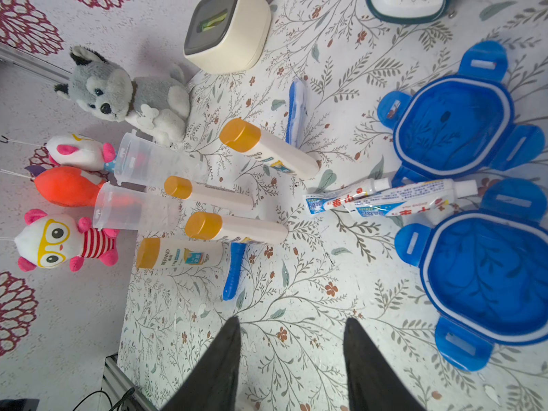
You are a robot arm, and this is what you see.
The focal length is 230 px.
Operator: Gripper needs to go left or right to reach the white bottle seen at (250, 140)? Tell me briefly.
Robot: From what I can see, left.
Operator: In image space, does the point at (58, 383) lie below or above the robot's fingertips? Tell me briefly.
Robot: The point at (58, 383) appears below the robot's fingertips in the image.
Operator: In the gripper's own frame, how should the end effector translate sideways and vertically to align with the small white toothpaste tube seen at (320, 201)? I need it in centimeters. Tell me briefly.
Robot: Go 3.0 centimeters right and 2.7 centimeters down.
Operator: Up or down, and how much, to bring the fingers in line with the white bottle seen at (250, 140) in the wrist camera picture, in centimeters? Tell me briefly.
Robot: Nudge it 4.1 centimeters up.
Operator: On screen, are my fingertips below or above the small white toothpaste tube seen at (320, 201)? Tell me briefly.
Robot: In the image, the fingertips are below the small white toothpaste tube seen at (320, 201).
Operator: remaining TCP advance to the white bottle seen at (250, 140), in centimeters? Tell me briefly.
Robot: That'd be 14.7 centimeters.
